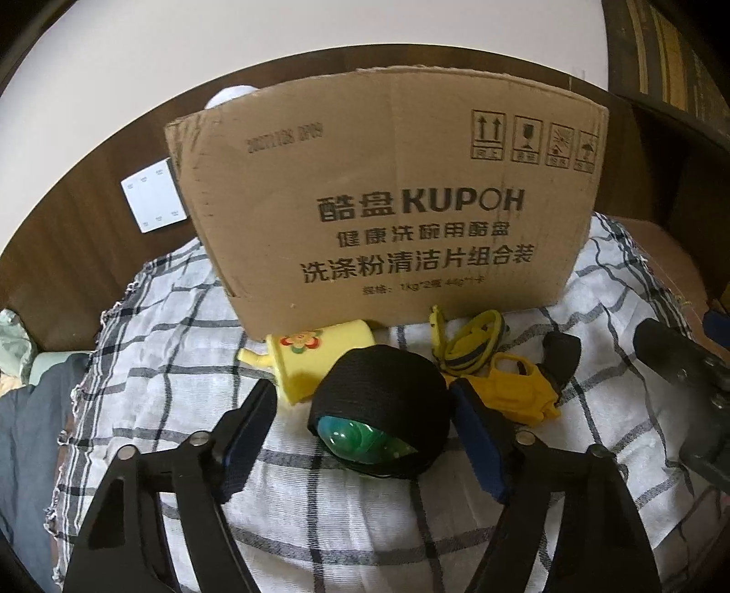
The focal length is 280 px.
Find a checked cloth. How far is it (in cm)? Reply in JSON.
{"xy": [191, 346], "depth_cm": 18.7}
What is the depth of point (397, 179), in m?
0.115
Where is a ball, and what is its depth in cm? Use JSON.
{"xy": [357, 441], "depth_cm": 9.3}
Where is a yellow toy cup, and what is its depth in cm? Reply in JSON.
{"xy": [315, 361], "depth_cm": 14.0}
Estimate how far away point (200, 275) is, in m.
0.256
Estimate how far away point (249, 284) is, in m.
0.152
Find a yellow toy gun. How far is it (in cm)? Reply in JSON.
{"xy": [515, 388], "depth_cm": 13.3}
